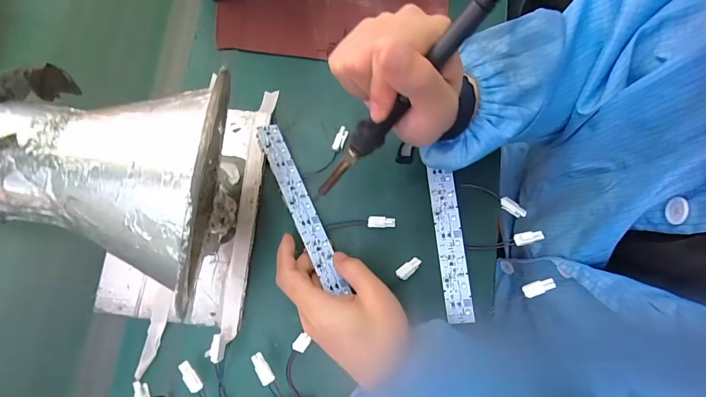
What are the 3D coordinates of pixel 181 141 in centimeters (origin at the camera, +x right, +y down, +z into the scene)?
(-10.4, -3.4, 21.6)

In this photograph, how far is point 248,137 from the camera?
372mm

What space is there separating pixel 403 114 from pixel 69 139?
0.661 feet

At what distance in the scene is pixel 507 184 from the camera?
0.493m

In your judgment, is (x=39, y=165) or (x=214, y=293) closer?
(x=39, y=165)

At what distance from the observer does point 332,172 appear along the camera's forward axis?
37.1cm

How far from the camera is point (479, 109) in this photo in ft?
0.982

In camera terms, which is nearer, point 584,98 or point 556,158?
point 584,98

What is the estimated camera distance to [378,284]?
291mm

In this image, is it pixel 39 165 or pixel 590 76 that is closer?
pixel 39 165

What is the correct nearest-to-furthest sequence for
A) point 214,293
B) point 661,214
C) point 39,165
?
point 39,165
point 661,214
point 214,293

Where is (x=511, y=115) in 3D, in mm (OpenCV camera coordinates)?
(130, -68, 295)

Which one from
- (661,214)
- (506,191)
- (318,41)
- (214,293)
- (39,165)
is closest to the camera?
(39,165)

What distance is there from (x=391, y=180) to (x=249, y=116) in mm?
163

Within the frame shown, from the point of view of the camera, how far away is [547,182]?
0.418m

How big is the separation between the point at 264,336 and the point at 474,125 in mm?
267

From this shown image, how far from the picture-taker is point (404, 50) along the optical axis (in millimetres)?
199

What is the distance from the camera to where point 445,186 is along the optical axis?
0.354 metres

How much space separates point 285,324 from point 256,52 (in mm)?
294

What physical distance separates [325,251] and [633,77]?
319 millimetres

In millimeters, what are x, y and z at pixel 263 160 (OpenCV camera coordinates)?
(-92, -38, 364)

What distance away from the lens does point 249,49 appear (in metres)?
0.408

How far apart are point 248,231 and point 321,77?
18.5 cm
